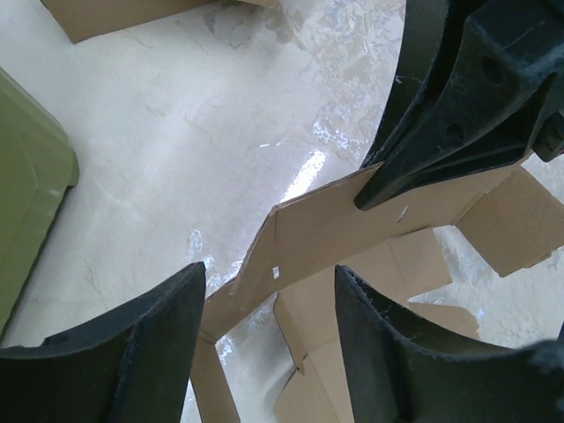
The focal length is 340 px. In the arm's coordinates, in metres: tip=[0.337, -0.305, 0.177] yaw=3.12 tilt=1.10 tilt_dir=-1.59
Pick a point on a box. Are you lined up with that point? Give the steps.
Box: at (506, 213)
Going straight down, the gripper lands at: (274, 287)
Offset right in the picture ≈ 0.177 m
Offset up in the picture ≈ 0.054 m
Picture right, in the arm's axes = (cos(yaw), sin(yaw)) = (cos(3.12), sin(3.12)) = (-1.000, 0.022)
Picture up, in the arm's axes = (-sin(yaw), cos(yaw)) = (-0.022, -1.000)
Move = offset right × picture right + offset up × picture up = 0.177 × (-1.000, 0.022) + 0.054 × (-0.022, -1.000) = (-0.178, -0.050) m
Goal = tip + move = (0.337, -0.305) + (-0.178, -0.050) = (0.159, -0.355) m
Distance to move = √((-0.178)² + (-0.050)²) = 0.185 m
Lined up (within 0.02 m)? 0.185 ≥ 0.02, so no
